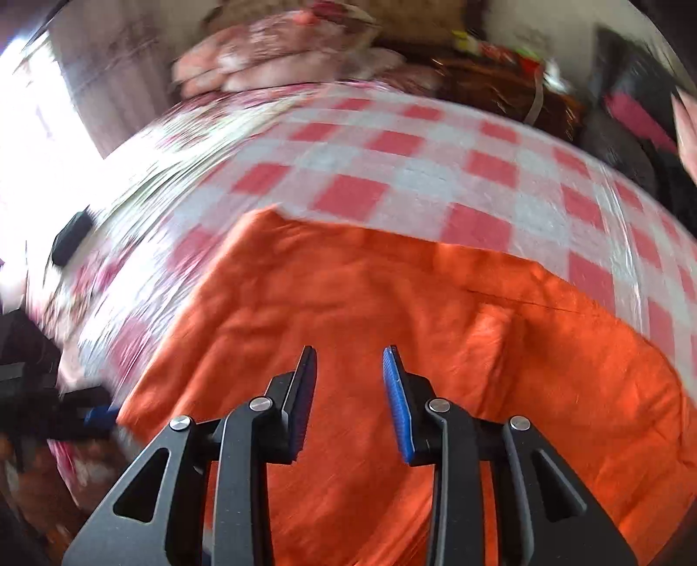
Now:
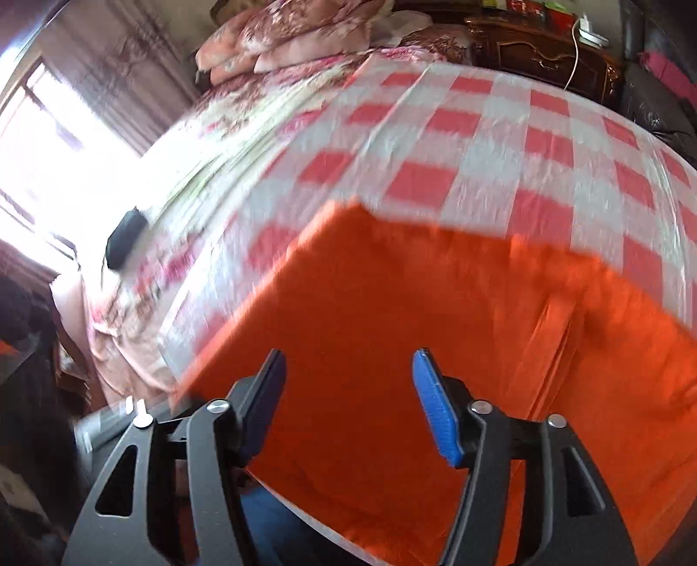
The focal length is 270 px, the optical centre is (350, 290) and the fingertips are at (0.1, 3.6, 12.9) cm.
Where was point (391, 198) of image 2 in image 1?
[320, 209]
